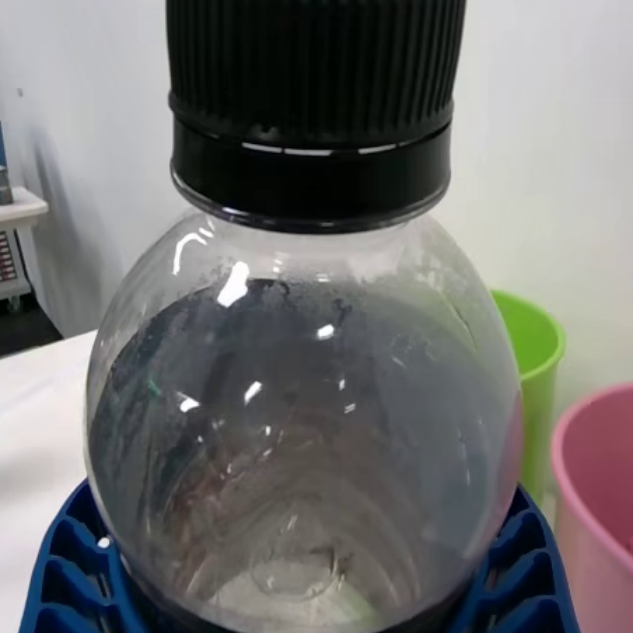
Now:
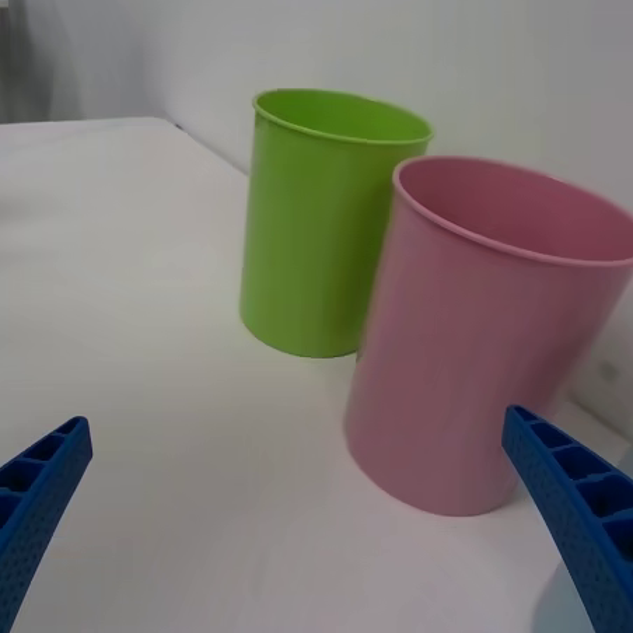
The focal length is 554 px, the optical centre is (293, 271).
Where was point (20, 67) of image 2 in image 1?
[70, 257]
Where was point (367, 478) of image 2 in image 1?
out of view
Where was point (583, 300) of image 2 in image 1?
out of view
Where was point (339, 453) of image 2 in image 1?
out of view
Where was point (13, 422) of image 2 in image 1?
out of view
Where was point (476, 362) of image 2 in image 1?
out of view
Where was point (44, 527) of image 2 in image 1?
on the gripper
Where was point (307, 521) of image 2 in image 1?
out of view
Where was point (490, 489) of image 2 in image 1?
out of view
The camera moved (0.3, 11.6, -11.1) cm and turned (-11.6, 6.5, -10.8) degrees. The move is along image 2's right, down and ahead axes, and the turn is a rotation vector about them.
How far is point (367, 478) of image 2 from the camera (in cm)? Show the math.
Same point in image 1: out of view, so can't triangulate
Estimated depth ≈ 42.2 cm
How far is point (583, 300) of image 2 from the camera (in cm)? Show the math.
Same point in image 1: out of view, so can't triangulate
Estimated depth ≈ 30.1 cm
